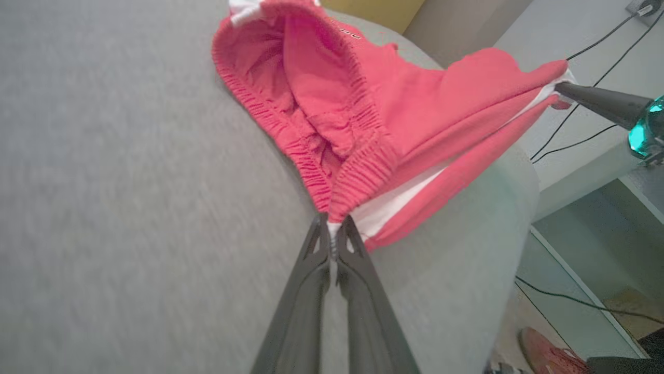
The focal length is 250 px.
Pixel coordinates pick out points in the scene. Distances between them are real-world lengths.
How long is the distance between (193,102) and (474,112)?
164 mm

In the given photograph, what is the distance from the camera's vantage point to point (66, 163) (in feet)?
0.335

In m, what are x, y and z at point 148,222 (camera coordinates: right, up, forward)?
(-0.077, -0.010, 0.105)

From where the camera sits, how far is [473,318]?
17.7 centimetres

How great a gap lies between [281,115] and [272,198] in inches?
2.27

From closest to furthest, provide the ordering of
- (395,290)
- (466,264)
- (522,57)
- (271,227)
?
(271,227), (395,290), (466,264), (522,57)

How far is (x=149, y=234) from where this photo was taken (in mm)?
103

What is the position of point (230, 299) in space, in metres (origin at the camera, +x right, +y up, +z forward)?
(-0.043, -0.042, 0.105)

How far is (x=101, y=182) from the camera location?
104mm

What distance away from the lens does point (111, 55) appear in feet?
0.473

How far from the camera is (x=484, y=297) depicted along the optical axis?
19.6cm

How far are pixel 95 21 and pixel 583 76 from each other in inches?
45.96

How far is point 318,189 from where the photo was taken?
0.144 meters

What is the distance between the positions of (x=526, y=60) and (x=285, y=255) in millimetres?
1125

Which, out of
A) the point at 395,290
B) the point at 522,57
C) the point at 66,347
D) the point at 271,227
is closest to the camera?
the point at 66,347

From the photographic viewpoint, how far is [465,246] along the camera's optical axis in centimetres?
21.0

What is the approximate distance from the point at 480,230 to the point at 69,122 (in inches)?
11.74

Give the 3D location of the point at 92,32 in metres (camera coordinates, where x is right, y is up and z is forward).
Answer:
(-0.149, 0.103, 0.148)

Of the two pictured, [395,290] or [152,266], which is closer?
[152,266]

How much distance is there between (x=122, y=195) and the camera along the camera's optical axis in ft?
0.347

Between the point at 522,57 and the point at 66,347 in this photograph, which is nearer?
the point at 66,347

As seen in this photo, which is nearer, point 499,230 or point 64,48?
point 64,48

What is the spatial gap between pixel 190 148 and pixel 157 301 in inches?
2.99
